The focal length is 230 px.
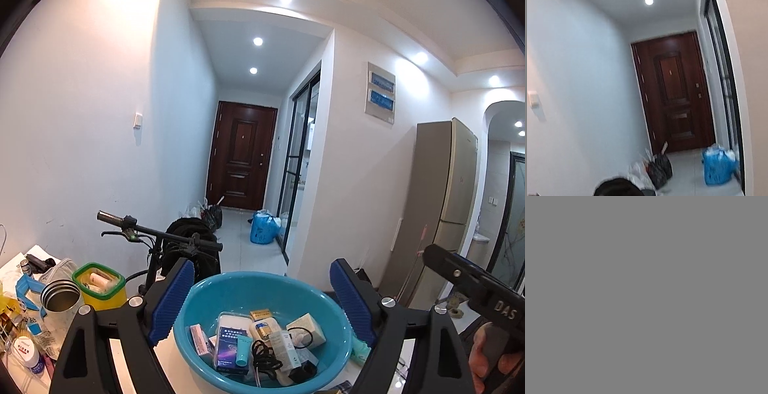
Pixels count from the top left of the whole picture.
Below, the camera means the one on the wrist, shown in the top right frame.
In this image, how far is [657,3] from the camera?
3.143 metres

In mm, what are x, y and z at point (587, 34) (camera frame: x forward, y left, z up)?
(2331, 632, 714)

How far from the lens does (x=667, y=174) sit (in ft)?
9.418

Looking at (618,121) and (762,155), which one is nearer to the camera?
(762,155)

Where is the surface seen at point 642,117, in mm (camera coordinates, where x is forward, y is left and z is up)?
(3942, 83, -342)

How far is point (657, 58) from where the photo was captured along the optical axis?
4.095 meters

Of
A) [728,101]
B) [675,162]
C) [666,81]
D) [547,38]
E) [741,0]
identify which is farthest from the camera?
[666,81]

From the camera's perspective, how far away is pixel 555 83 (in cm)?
158.3

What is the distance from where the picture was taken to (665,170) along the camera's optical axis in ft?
9.385

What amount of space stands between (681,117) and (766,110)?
2.801 m

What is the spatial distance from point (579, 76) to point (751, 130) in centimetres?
147.8

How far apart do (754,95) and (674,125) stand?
284.6 cm

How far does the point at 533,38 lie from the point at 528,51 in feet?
0.411

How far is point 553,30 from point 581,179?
1217mm

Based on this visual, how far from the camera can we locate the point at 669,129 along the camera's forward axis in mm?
4088

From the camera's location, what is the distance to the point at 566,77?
5.776ft

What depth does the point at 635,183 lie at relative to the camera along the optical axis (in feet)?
8.131

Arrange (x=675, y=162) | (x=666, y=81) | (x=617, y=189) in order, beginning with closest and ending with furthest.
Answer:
1. (x=617, y=189)
2. (x=675, y=162)
3. (x=666, y=81)

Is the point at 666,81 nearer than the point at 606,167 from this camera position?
No

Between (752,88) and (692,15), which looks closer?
(752,88)

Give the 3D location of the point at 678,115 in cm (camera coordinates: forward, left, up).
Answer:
(405.7, -54.7, -30.8)

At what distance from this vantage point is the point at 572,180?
1.495 metres

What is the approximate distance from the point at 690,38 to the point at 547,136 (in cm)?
324.6
